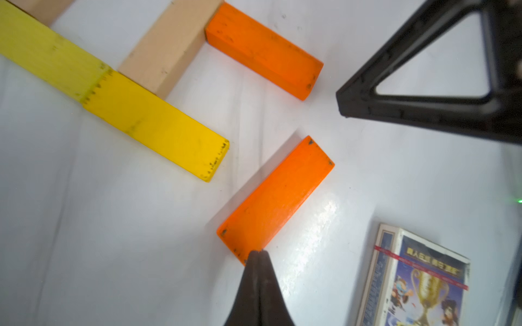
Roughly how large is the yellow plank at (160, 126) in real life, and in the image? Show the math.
Real span ≈ 8.9 cm
Edge pixels: (95, 86), (219, 162)
Span in the image = sqrt((219 - 95)^2 + (162 - 86)^2) = 145 px
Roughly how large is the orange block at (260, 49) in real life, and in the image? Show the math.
Real span ≈ 8.7 cm
Edge pixels: (211, 19), (314, 82)
Span in the image = sqrt((314 - 211)^2 + (82 - 19)^2) = 121 px
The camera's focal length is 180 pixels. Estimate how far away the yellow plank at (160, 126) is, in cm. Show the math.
Distance from the camera = focal length * real span / span in the image = 180 * 8.9 / 145 = 11.0 cm
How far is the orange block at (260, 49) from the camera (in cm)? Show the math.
Distance from the camera = focal length * real span / span in the image = 180 * 8.7 / 121 = 12.9 cm
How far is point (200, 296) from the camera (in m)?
0.118
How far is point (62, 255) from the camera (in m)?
0.111
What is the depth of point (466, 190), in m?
0.161
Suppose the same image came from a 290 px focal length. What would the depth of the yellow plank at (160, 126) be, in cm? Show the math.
Distance from the camera = focal length * real span / span in the image = 290 * 8.9 / 145 = 17.8 cm
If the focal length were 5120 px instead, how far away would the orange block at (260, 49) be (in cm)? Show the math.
Distance from the camera = focal length * real span / span in the image = 5120 * 8.7 / 121 = 368.1 cm
